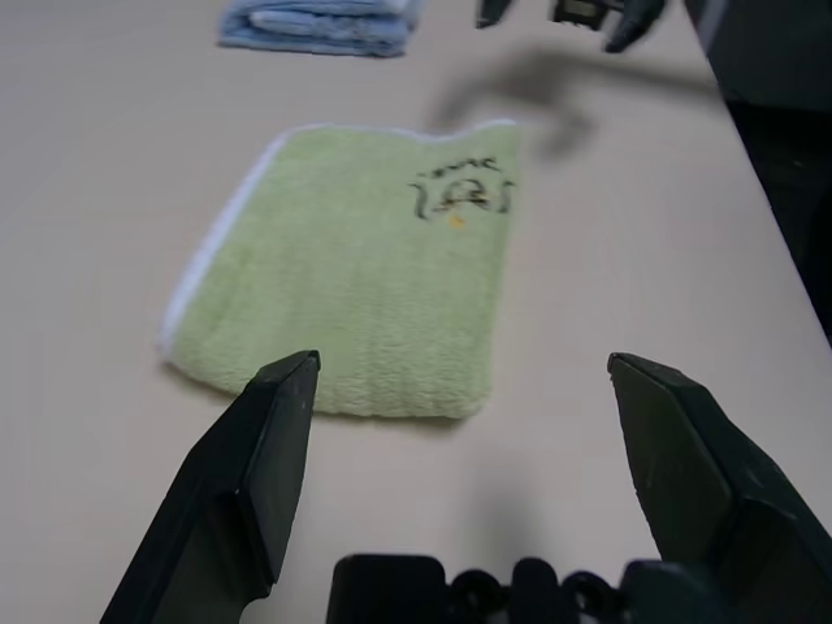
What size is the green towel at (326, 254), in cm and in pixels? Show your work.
Physical size ≈ 14.3 cm
Edges: (207, 239), (500, 277)
Apparent size = √((500 - 207)² + (277 - 239)²) = 295 px
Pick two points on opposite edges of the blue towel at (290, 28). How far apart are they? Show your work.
Physical size ≈ 17.2 cm
Edges: (220, 28), (412, 28)
Apparent size = 412 - 220 = 192 px
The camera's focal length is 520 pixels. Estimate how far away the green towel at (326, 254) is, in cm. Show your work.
Depth = focal length × physical size / apparent size = 520 × 14.3 / 295 = 25.2 cm
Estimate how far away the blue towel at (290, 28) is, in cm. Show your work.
Depth = focal length × physical size / apparent size = 520 × 17.2 / 192 = 46.6 cm
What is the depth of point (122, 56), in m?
0.433
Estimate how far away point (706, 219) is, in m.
0.313
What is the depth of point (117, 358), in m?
0.222
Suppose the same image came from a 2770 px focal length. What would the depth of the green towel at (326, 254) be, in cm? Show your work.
Depth = focal length × physical size / apparent size = 2770 × 14.3 / 295 = 134.3 cm
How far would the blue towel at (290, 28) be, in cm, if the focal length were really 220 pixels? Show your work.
Depth = focal length × physical size / apparent size = 220 × 17.2 / 192 = 19.7 cm
